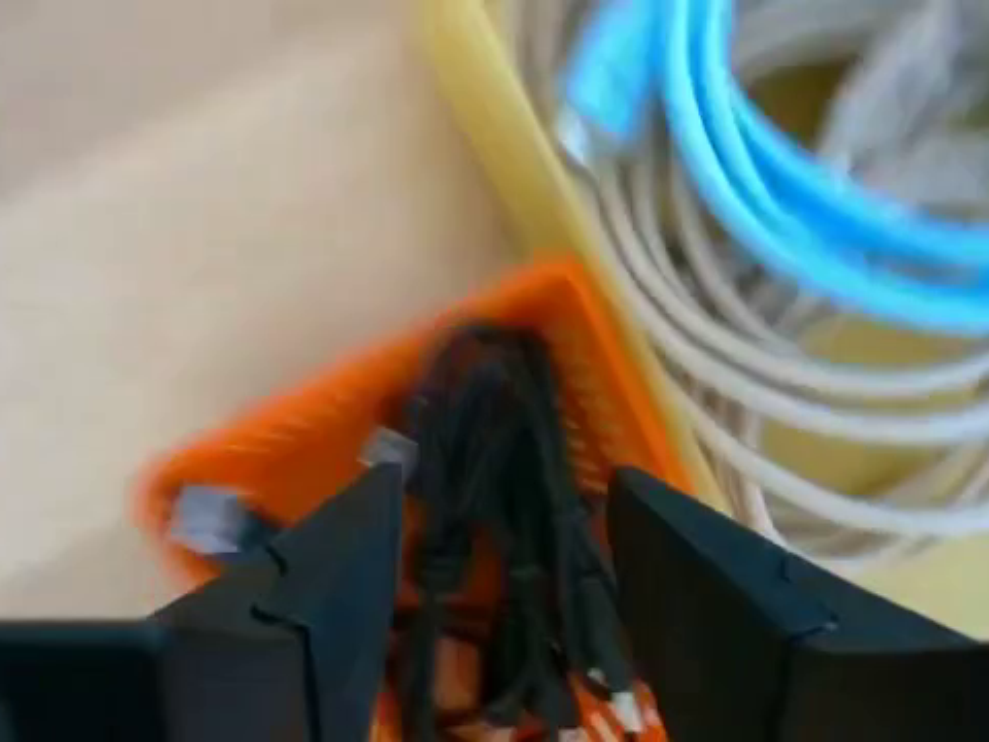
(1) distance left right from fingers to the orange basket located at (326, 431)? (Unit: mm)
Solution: left 40
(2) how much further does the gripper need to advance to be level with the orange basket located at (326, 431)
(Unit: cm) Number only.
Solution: 5.9
